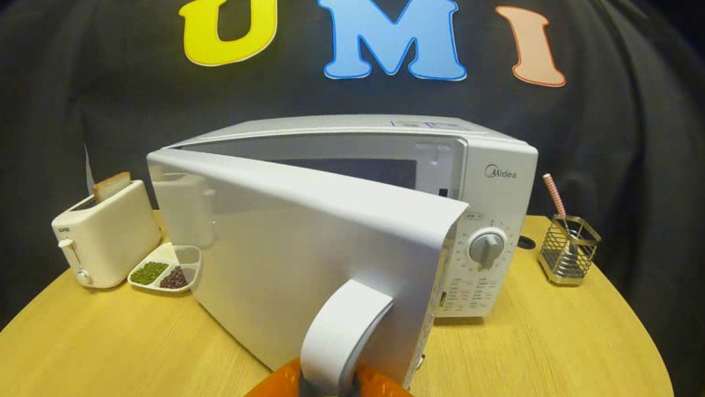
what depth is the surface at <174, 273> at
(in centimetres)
42.5
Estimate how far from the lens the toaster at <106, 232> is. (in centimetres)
37.4
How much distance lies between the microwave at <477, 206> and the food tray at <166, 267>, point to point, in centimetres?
49.6
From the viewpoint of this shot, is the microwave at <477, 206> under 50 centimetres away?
yes
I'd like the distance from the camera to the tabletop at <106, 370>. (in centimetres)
20.7
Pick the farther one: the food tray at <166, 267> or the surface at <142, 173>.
surface at <142, 173>
